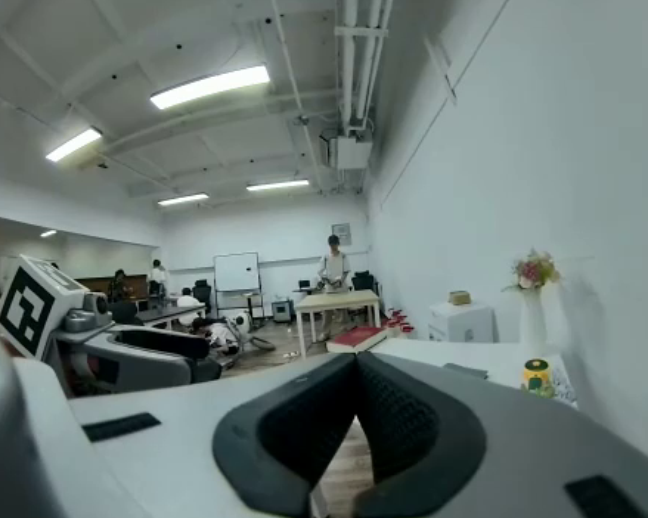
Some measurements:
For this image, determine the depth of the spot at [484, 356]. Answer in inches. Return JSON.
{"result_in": 26.2}
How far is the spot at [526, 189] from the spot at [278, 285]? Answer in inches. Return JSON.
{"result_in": 211.2}
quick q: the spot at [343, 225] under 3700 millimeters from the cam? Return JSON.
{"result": false}
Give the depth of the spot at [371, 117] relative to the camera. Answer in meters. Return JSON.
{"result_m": 3.158}
